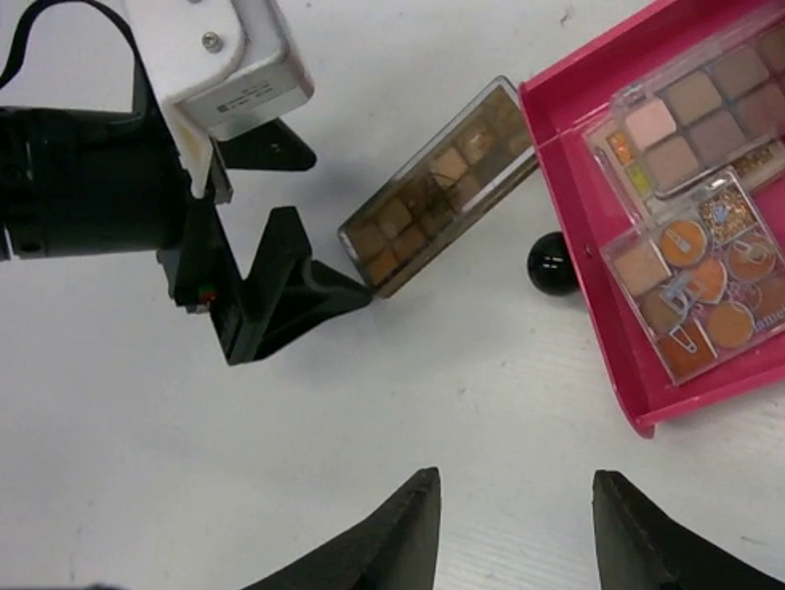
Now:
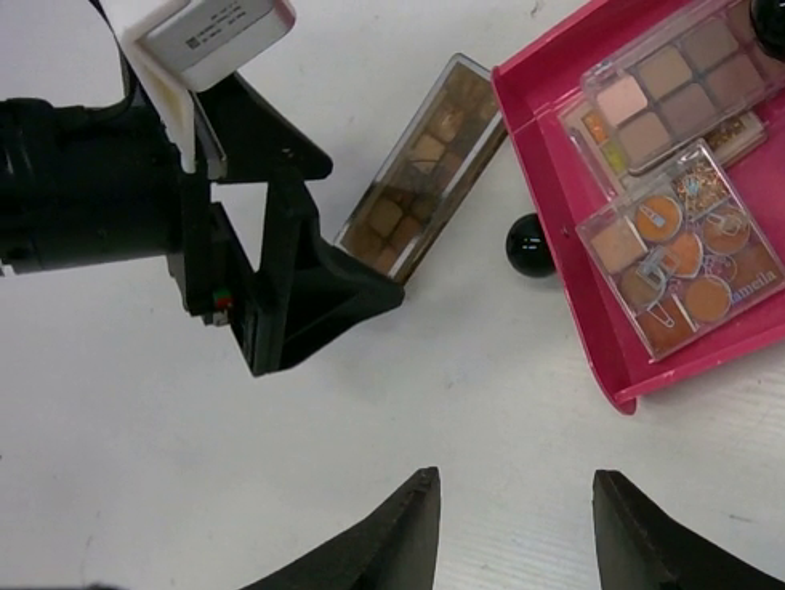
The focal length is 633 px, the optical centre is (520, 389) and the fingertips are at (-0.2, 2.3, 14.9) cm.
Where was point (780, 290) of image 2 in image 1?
out of view
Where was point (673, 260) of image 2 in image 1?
[697, 285]
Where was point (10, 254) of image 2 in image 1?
[23, 248]
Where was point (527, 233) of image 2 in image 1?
[550, 251]
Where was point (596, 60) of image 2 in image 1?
[625, 81]
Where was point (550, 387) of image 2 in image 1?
[564, 399]
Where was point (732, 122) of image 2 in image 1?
[760, 150]
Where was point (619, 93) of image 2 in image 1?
[647, 116]
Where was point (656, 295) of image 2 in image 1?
[678, 320]
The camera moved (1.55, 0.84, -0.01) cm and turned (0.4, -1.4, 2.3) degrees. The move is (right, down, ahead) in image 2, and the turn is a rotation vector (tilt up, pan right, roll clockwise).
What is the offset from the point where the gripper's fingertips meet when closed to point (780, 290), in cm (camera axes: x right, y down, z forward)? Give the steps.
Same point in image 1: out of view, so can't triangulate
Depth ≈ 25.7 cm
Right of the camera = (x − centre x) × depth ÷ focal length = (780 − 520) × 25.7 ÷ 633 = 10.6 cm
Down from the camera = (y − centre y) × depth ÷ focal length = (290 − 389) × 25.7 ÷ 633 = -4.0 cm
From the fingertips = (right, down, depth) − fingertips = (10.6, -4.0, 25.7) − (-0.2, 2.3, 14.9) = (10.8, -6.3, 10.8) cm
Would closing now pinch that exact spot? no
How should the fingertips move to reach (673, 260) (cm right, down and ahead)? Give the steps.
Same point in image 1: (697, 285)
Lens distortion: small
With the camera's turn undone = (697, 285) rotated by (-0.4, 1.4, -2.3) degrees = (709, 281)
Shift in x = 709 − 673 = 36 px
Pixels from centre = 709 − 520 = 189 px
Depth = (focal length × move right − pixels from centre × move ahead) ÷ shift = (633 × 1.55 − 189 × (-0.01)) ÷ 36 = (981.15 − (-1.89)) ÷ 36 = 983.04 ÷ 36 = 27.3 cm
Right of the camera = (x − centre x) × depth ÷ focal length = (673 − 520) × 27.3 ÷ 633 = 6.6 cm
Down from the camera = (y − centre y) × depth ÷ focal length = (260 − 389) × 27.3 ÷ 633 = -5.6 cm
From the fingertips = (right, down, depth) − fingertips = (6.6, -5.6, 27.3) − (-0.2, 2.3, 14.9) = (6.8, -7.9, 12.4) cm
Would closing now pinch that exact spot? no
